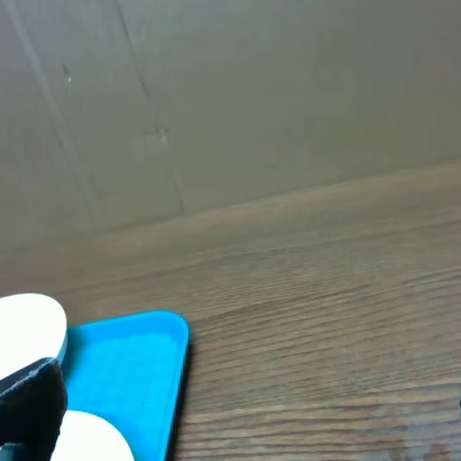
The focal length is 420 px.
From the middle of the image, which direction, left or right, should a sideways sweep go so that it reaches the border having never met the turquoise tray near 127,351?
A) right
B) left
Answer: A)
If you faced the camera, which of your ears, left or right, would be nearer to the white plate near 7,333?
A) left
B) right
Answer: B)
